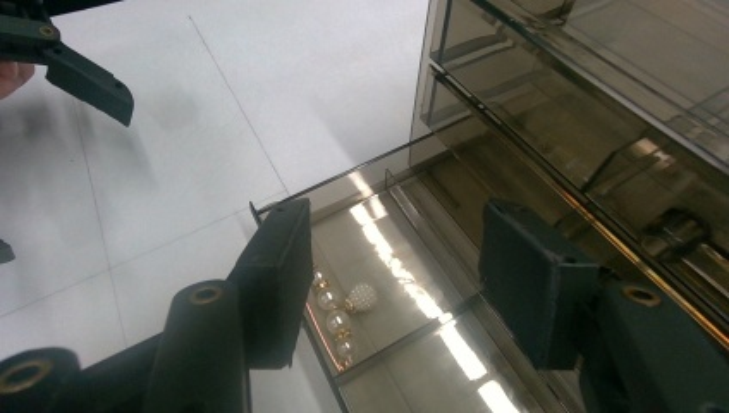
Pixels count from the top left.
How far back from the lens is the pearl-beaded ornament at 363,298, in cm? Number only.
16.4
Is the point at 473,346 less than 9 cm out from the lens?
no
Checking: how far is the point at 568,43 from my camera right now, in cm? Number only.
10.1
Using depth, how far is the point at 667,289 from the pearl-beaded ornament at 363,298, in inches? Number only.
4.2
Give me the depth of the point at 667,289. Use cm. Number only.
9.7
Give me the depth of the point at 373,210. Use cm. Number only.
19.2
